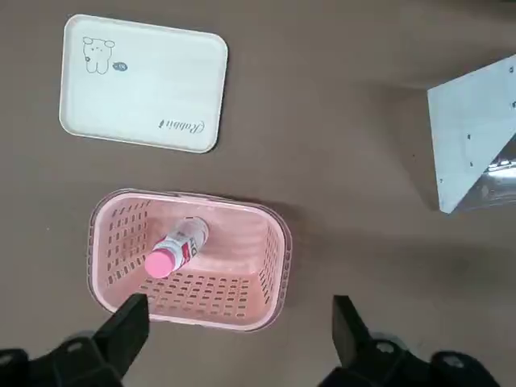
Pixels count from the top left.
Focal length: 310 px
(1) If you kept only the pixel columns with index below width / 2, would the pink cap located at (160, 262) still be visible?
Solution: Yes
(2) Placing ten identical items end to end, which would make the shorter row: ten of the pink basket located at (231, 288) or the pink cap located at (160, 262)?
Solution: The pink cap
